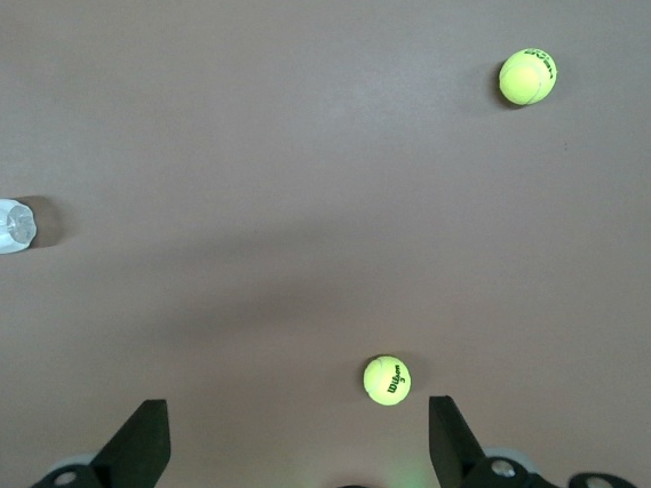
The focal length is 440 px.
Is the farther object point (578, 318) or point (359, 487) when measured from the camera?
point (359, 487)

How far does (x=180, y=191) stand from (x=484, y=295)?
0.469 metres

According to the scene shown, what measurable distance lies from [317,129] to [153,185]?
0.811 feet

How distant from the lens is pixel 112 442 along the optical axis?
4.64 inches

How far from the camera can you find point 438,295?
655mm

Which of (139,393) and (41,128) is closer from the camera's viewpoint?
(41,128)

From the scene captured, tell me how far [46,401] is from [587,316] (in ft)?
2.814

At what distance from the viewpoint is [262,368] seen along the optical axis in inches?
27.11

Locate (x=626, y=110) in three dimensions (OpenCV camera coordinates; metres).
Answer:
(0.408, -0.182, 0.591)

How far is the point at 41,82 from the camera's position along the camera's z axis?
1.997 ft

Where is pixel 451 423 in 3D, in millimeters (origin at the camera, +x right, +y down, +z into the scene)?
(36, 52, 127)

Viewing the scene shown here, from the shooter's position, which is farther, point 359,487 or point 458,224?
point 359,487

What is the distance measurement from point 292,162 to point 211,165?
0.115 metres

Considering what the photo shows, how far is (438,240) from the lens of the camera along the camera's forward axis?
63.8cm

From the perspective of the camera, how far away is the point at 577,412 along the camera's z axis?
68.8cm

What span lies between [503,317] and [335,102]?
0.399 metres

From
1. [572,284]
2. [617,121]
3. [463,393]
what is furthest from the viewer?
[463,393]

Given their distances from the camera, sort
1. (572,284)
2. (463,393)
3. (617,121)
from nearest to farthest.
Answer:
(617,121) → (572,284) → (463,393)

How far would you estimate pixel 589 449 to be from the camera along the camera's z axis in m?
0.701

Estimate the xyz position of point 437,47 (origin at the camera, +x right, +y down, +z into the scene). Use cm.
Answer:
(14.9, -26.2, 58.3)

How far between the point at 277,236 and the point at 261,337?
16.1 cm

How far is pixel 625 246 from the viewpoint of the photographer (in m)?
0.631

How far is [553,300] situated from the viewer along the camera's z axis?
25.64 inches
